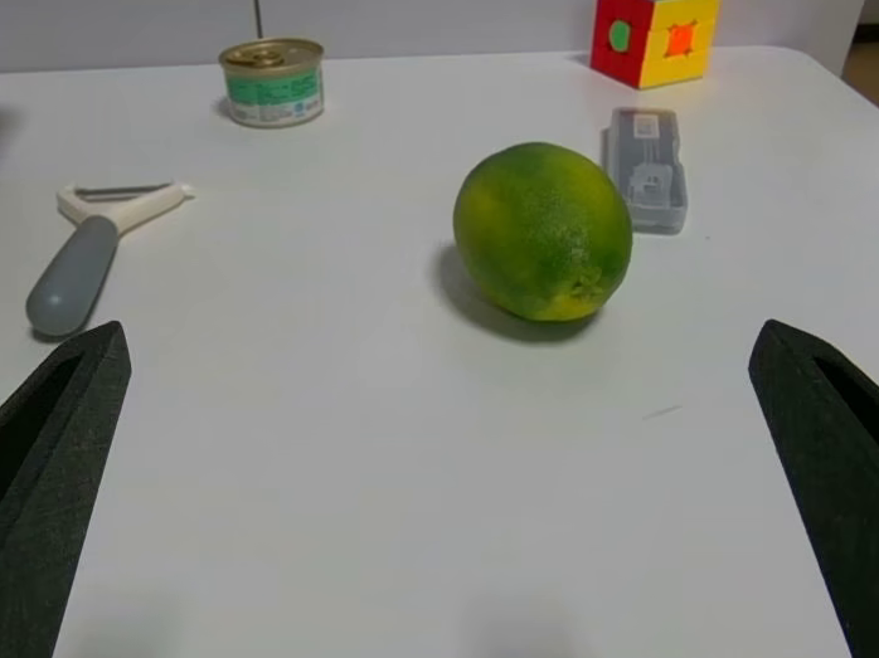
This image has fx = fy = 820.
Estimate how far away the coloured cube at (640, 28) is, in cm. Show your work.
Real size ≈ 7.7 cm
Endpoints: (594, 23), (711, 38)
Size in the image = √((711 - 594)² + (38 - 23)²) = 118 px
Distance from the camera = focal length · real size / size in the image = 820 · 7.7 / 118 = 53.5 cm
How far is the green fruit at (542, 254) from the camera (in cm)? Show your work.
Real size ≈ 6.7 cm
Endpoints: (542, 142), (542, 320)
Size in the image = 320 - 142 = 178 px
Distance from the camera = focal length · real size / size in the image = 820 · 6.7 / 178 = 30.9 cm
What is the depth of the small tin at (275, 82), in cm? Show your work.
Real size ≈ 6.0 cm
Endpoints: (226, 82), (323, 82)
Size in the image = 323 - 226 = 97 px
Distance from the camera = focal length · real size / size in the image = 820 · 6.0 / 97 = 50.7 cm
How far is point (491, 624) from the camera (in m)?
0.226
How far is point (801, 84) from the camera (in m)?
0.551
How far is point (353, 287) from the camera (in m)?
0.365
